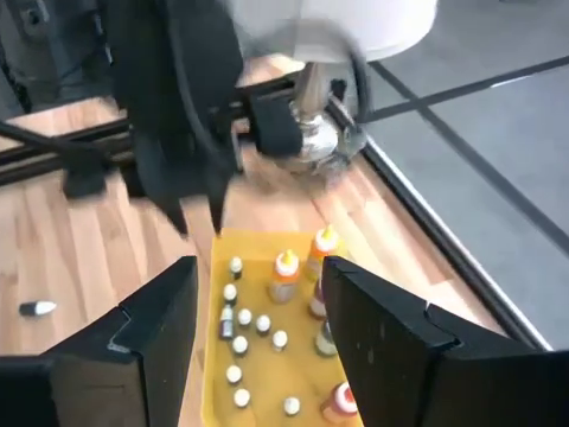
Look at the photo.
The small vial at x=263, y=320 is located four hundred sixteen millimetres from the end effector's fingertips.
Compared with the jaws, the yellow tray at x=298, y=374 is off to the right.
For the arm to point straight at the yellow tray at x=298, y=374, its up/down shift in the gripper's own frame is three hundred twenty millimetres down.
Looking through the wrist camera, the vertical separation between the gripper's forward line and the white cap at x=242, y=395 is three hundred eleven millimetres down.
